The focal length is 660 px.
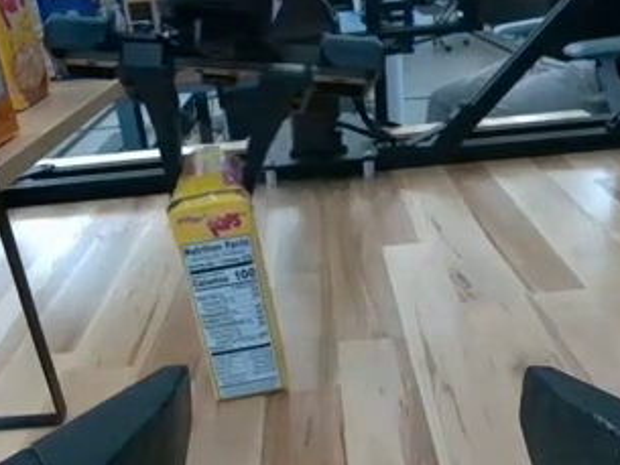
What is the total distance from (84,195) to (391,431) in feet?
1.781

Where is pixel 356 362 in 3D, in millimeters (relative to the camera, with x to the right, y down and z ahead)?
(29, 81, 404)

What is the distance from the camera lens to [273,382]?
1.224 feet

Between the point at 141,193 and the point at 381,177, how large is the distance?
273mm

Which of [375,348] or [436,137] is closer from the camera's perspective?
[375,348]

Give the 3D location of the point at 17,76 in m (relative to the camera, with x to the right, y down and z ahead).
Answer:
(-0.203, -0.108, 0.461)

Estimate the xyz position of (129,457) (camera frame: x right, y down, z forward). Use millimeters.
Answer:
(-21, 27, 76)

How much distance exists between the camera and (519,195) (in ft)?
2.102

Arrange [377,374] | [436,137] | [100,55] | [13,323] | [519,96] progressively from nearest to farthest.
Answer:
[100,55] < [377,374] < [13,323] < [436,137] < [519,96]

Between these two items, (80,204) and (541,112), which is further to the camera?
(541,112)

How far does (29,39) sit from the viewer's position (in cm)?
49.4

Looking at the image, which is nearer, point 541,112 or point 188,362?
point 188,362

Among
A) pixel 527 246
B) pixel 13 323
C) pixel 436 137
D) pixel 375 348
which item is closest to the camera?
pixel 375 348

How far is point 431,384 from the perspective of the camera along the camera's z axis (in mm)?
375

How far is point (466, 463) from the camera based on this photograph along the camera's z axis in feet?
1.027

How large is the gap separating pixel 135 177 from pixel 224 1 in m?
0.462

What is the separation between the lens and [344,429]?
34.5 cm

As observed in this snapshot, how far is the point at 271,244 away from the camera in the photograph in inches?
23.02

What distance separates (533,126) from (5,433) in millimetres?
647

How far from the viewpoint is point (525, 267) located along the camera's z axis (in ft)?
1.646

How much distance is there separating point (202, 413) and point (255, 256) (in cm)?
10.0

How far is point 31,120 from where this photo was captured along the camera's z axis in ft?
1.410

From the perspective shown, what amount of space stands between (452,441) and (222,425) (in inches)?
4.90
